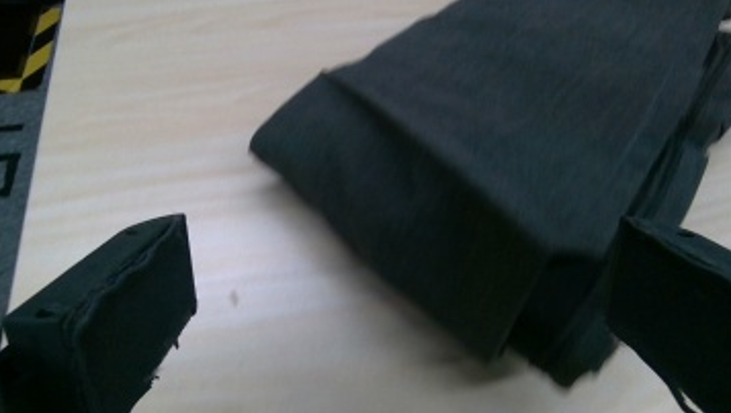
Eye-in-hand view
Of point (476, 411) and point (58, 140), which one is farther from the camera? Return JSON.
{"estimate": "point (58, 140)"}
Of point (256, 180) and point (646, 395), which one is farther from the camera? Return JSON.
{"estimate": "point (256, 180)"}
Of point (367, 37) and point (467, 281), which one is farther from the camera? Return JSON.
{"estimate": "point (367, 37)"}
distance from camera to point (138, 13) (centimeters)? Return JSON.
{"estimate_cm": 30.0}
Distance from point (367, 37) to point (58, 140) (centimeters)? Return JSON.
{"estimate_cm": 19.8}
